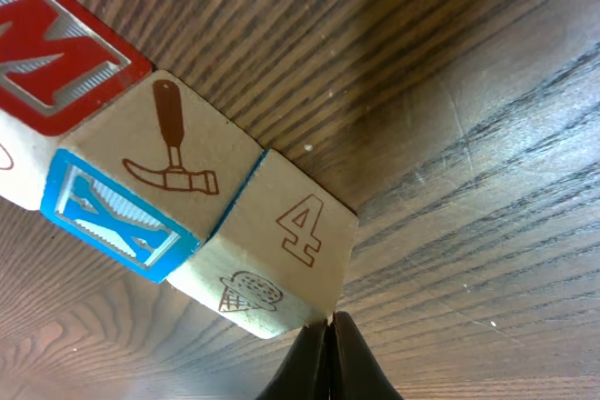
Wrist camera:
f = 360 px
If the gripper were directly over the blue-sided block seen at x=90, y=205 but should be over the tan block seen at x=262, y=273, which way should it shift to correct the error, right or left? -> right
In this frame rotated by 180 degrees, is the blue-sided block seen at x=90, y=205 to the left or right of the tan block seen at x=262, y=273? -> right
